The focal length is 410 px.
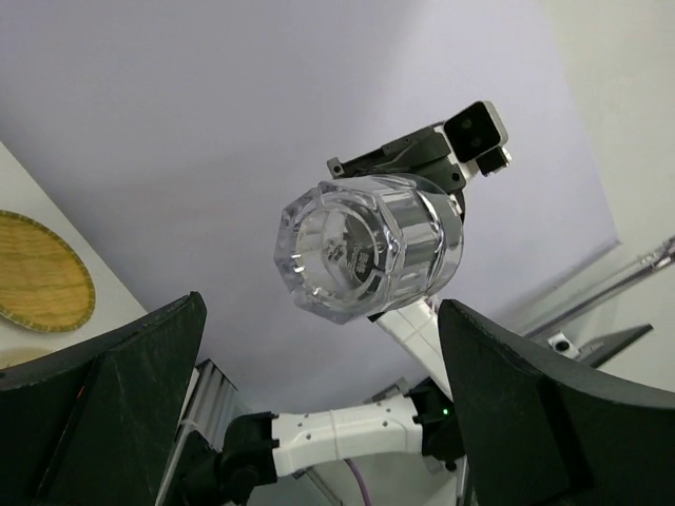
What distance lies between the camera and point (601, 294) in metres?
0.838

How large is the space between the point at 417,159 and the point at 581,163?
0.632 meters

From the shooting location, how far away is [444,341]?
14.2 cm

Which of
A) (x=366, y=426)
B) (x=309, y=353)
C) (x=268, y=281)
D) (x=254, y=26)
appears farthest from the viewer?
(x=309, y=353)

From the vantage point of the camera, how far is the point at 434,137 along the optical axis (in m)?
0.330

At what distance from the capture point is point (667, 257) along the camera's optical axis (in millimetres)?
809

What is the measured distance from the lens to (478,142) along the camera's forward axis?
35.1 cm

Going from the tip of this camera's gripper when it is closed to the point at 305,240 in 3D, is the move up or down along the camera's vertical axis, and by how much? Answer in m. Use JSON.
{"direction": "up", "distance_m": 0.024}

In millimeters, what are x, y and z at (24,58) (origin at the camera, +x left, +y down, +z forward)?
(485, -308, 637)

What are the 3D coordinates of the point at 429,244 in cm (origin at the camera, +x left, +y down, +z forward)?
(-4.6, -0.6, 20.2)

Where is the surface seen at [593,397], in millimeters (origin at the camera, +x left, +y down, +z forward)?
(-40, 22, 64)

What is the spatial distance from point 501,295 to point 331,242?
0.763 meters

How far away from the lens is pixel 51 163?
0.684m

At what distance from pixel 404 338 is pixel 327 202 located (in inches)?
12.81

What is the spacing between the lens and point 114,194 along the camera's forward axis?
70.9 centimetres

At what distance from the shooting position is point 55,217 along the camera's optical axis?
25.19 inches

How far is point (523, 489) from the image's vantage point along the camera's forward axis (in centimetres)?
8.2

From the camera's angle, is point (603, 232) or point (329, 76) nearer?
point (329, 76)

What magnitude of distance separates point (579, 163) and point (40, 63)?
95.2 cm

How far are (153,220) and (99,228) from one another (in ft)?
0.309

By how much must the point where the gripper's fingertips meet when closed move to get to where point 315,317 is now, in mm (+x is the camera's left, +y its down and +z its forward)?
(34, 105, 671)

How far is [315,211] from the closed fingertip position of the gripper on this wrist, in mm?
53

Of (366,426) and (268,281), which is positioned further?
(268,281)

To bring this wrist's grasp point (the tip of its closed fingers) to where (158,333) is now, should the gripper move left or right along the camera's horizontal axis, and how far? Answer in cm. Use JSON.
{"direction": "left", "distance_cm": 4.2}

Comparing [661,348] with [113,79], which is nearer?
[113,79]

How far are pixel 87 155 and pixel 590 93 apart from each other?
2.994 feet

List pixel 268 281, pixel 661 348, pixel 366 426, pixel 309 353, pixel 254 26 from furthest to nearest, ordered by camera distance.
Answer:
1. pixel 661 348
2. pixel 309 353
3. pixel 268 281
4. pixel 254 26
5. pixel 366 426
